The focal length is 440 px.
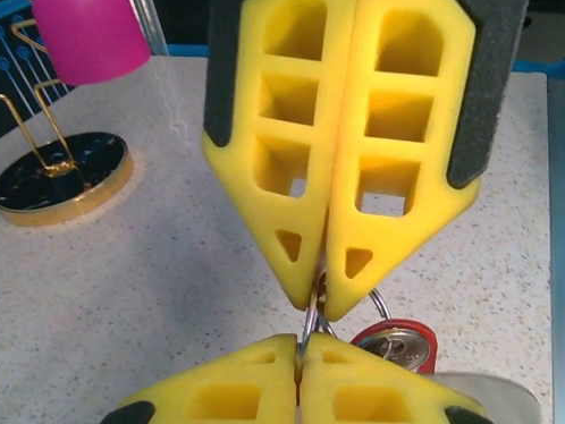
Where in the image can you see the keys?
(394, 341)

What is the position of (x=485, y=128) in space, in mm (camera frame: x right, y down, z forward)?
(32, -13, 69)

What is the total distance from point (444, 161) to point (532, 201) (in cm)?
37.4

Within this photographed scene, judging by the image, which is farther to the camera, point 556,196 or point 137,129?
point 137,129

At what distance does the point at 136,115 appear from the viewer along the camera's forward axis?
62.9 centimetres

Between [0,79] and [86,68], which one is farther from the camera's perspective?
[0,79]

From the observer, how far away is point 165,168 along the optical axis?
516 millimetres

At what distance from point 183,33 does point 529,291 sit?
2.448 feet

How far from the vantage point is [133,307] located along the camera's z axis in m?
0.369

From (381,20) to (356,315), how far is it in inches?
11.24

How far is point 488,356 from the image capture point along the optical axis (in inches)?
11.46

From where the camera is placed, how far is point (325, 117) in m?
0.075

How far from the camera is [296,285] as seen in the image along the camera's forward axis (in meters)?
0.083

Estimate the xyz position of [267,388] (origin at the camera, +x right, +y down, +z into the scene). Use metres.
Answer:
(-0.002, 0.028, 0.070)

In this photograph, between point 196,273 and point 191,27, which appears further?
point 191,27

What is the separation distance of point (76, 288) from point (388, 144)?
0.387 m

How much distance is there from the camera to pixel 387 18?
0.070 metres

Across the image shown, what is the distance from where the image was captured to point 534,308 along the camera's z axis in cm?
31.1
